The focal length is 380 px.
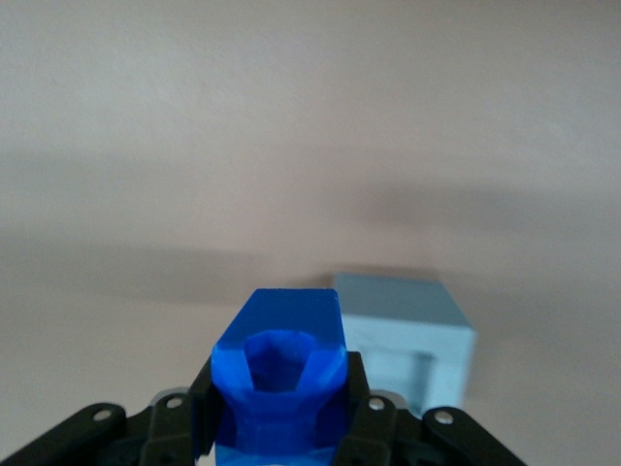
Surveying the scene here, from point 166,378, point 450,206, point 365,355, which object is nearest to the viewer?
point 365,355

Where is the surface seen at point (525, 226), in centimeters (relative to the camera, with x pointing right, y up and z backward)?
(16.6, 0.5, -29.3)

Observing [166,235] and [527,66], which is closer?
[527,66]

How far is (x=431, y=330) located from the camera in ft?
0.766

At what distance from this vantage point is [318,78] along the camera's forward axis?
0.274 m

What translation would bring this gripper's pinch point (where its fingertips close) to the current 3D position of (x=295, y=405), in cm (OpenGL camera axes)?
(0.4, 0.1, 4.1)

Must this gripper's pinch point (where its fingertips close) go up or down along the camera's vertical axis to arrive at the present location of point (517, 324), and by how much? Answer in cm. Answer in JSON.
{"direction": "down", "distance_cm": 2.4}

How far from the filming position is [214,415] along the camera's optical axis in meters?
0.124

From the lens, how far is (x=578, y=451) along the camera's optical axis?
1.107 feet

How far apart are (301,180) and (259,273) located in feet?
0.280

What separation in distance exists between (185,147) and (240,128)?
46mm

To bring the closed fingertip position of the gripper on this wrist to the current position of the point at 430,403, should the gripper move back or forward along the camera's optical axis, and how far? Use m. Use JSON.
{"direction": "forward", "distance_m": 0.092}

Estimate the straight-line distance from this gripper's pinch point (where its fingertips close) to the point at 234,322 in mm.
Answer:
29

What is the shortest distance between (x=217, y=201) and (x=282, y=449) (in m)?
0.220

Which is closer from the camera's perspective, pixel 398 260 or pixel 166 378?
pixel 398 260

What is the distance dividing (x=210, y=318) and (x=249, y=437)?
22.4cm

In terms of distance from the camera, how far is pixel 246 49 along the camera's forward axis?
10.70 inches

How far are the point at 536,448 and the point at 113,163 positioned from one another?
17.50 inches

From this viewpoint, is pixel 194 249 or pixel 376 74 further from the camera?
pixel 194 249

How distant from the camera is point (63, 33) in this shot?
0.275 meters

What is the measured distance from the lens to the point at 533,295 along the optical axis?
30.6 centimetres

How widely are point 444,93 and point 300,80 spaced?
0.350ft

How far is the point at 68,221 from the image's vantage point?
309 mm

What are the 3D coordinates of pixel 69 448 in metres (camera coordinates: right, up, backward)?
(-0.059, -0.051, -0.088)

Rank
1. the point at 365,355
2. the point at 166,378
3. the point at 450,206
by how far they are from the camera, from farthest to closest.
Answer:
the point at 166,378 > the point at 450,206 > the point at 365,355

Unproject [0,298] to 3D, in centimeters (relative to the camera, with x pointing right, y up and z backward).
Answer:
(-27.9, -5.8, -32.8)

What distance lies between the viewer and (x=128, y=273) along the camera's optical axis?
31.8cm
